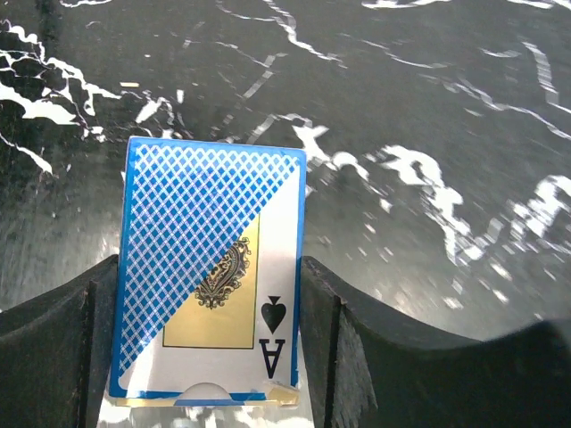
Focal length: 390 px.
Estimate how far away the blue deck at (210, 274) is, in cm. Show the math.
Real size ≈ 9.0 cm
Edges: (201, 405), (221, 144)
Size in pixels = √((221 - 201)² + (405 - 144)²) = 262 px
Depth = focal length · real size / size in pixels = 390 · 9.0 / 262 = 13.4 cm
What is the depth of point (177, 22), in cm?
18.1
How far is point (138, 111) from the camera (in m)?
0.180
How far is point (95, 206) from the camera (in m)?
0.178
